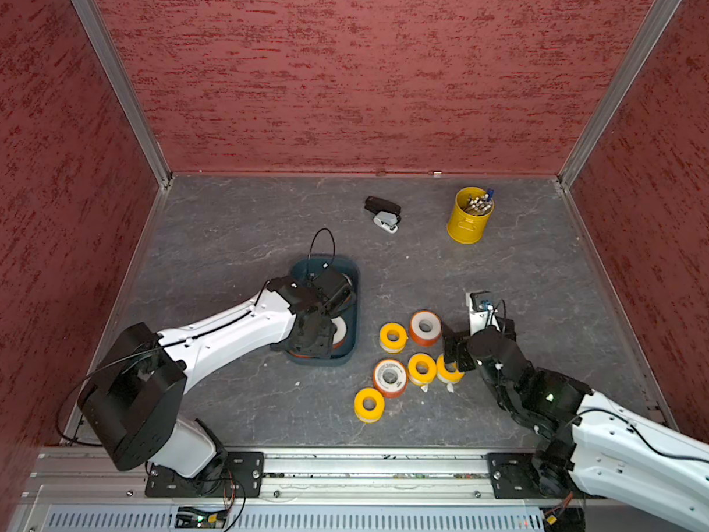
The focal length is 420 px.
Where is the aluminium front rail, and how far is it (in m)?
(306, 479), 0.766 m
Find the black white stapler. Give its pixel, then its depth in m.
(386, 217), 1.102 m
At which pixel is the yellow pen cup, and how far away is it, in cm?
(473, 207), 94.2 cm
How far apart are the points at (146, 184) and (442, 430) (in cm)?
97.8
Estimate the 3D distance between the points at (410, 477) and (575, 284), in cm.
58.8
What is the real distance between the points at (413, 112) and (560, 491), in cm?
84.1
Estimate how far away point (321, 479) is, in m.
0.767
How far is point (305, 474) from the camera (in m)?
0.768
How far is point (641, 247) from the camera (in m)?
0.969
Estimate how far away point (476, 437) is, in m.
0.803
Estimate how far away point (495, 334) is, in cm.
63.2
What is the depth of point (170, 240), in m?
1.091
